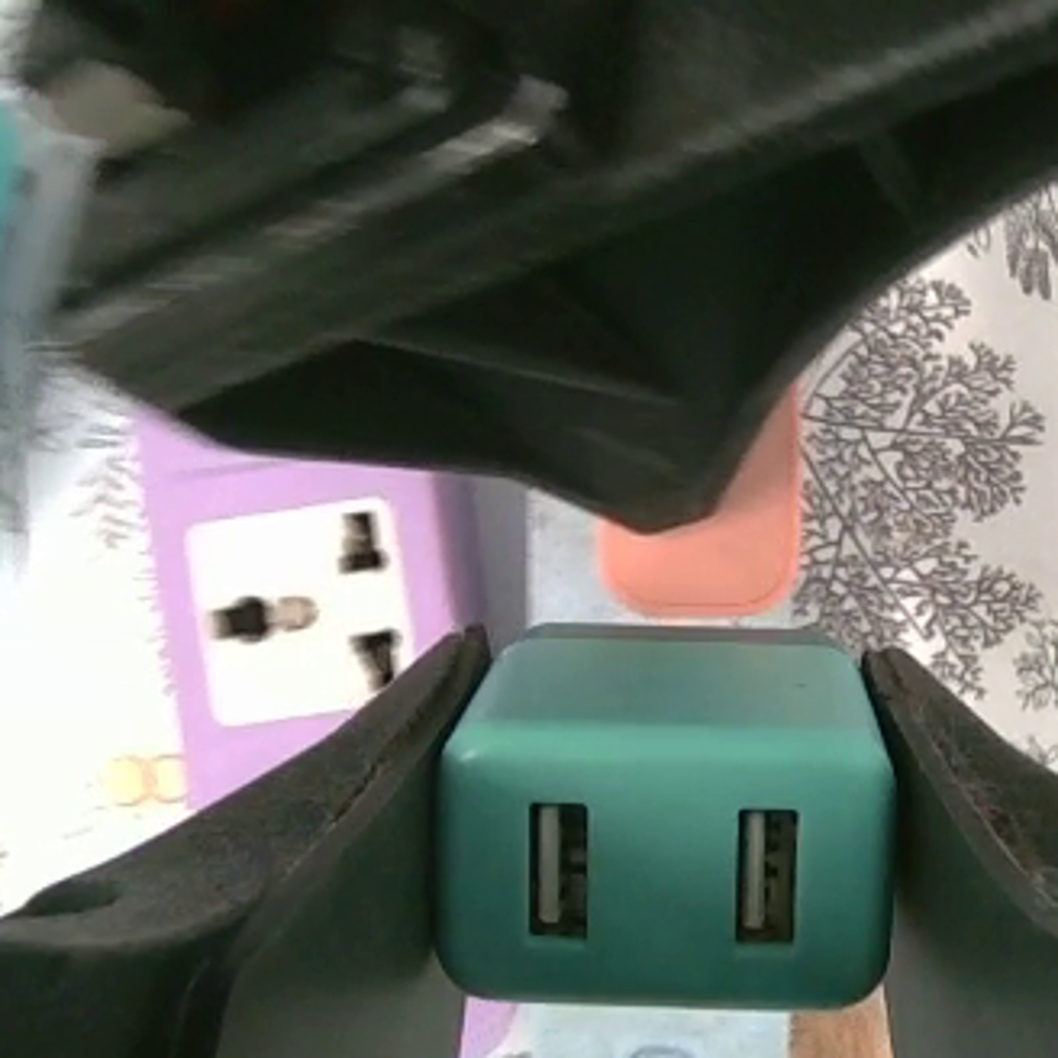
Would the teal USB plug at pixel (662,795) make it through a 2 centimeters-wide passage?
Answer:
no
